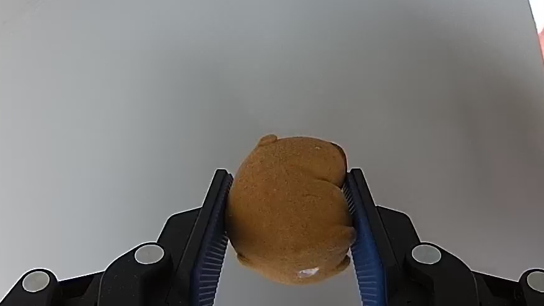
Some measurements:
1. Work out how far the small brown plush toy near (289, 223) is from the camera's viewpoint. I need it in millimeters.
About 91 millimeters.
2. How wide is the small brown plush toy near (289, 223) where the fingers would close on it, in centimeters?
Roughly 3.3 centimeters.
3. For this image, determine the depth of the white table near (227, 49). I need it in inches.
Looks like 10.6 inches.
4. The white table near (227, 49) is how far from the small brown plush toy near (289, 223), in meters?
I'd say 0.196 meters.
